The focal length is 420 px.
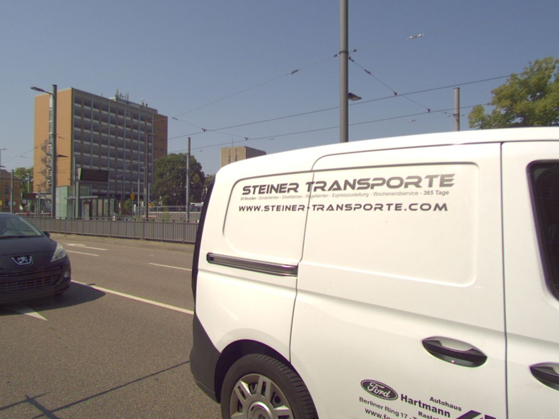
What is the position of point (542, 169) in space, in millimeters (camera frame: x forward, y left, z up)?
(1567, -945, 141)

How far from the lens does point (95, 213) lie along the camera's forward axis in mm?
42428

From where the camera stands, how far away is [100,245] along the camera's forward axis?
19.2 m

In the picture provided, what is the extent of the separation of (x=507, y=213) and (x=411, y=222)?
38 centimetres

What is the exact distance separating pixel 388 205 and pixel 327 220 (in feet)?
0.93

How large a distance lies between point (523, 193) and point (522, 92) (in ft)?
1.25

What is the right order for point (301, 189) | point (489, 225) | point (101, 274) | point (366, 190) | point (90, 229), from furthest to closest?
point (90, 229)
point (101, 274)
point (301, 189)
point (366, 190)
point (489, 225)

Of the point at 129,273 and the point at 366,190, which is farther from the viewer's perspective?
the point at 129,273

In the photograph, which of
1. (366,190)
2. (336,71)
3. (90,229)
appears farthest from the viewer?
(90,229)

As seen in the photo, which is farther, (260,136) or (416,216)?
(260,136)

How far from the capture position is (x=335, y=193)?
207 centimetres

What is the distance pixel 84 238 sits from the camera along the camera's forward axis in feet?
69.8

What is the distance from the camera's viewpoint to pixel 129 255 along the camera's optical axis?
1445 centimetres

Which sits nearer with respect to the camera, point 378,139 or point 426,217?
point 426,217

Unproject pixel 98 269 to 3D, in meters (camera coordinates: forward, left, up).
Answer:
(10.16, 4.46, -1.44)

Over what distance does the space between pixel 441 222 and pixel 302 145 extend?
1.01m

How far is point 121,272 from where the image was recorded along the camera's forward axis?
970 centimetres

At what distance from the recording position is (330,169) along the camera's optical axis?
2154 mm

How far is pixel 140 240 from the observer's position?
715 inches

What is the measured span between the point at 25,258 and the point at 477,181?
20.4 ft

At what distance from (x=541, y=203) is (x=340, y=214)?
0.77 meters

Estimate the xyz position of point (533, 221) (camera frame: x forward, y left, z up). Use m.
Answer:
(1.56, -0.91, -0.04)

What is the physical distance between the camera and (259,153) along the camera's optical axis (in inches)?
99.4
